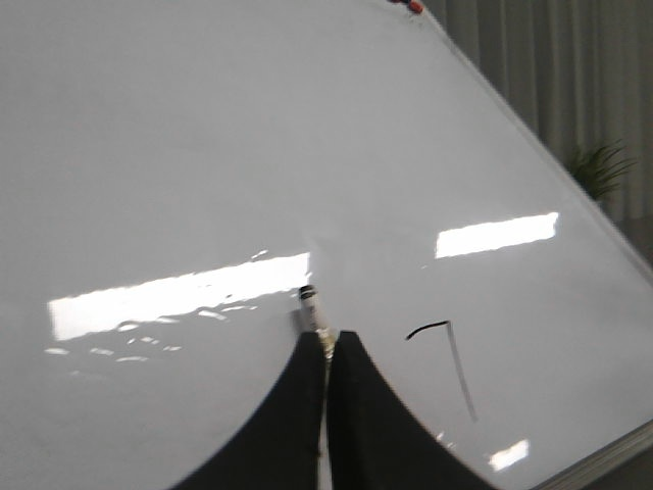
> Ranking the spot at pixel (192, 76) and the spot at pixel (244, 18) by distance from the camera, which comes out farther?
the spot at pixel (244, 18)
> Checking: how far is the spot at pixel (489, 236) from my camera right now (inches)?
approximately 21.9 inches
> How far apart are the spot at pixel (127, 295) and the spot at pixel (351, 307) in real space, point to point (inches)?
approximately 7.0 inches
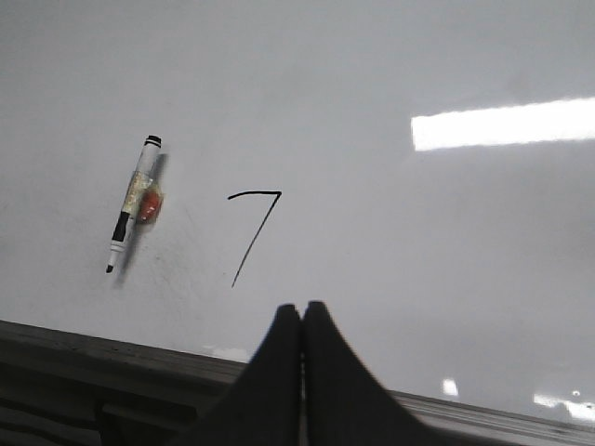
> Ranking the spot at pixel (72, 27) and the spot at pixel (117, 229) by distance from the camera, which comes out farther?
the spot at pixel (72, 27)
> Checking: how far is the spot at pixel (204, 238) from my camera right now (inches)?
approximately 16.4 inches
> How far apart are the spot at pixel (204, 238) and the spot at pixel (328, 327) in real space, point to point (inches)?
approximately 13.1 inches
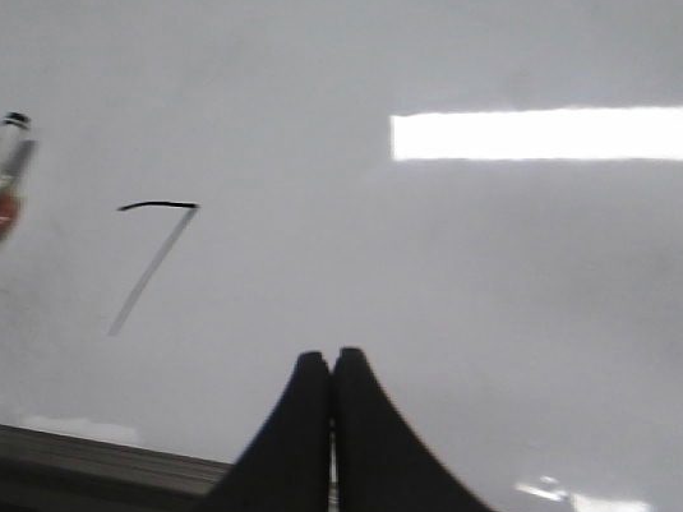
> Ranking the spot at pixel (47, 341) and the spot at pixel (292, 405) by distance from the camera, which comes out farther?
the spot at pixel (47, 341)
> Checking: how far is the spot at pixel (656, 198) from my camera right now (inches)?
approximately 12.9 inches
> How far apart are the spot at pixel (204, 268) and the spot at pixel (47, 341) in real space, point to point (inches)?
approximately 4.2 inches
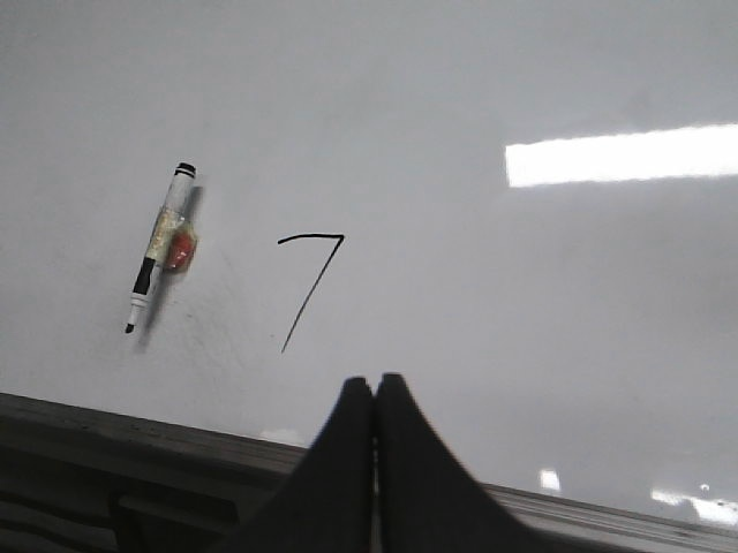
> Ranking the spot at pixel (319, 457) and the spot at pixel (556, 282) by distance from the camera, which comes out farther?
the spot at pixel (556, 282)
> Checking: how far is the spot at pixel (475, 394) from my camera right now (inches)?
approximately 12.9 inches
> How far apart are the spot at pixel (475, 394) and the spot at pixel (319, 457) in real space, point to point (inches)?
approximately 10.2 inches
